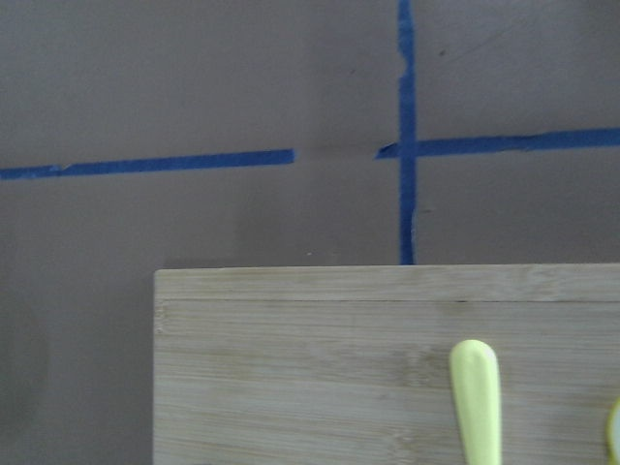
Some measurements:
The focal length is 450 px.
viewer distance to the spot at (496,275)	0.235 m
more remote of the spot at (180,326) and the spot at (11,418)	the spot at (11,418)
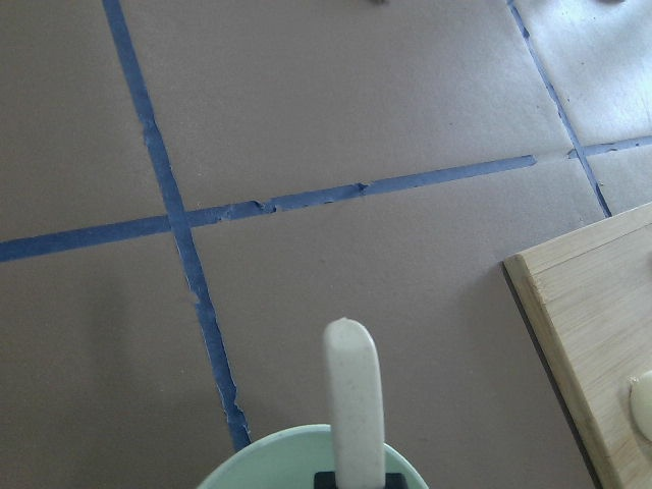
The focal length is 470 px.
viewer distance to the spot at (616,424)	0.344 m
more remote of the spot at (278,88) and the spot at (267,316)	the spot at (278,88)
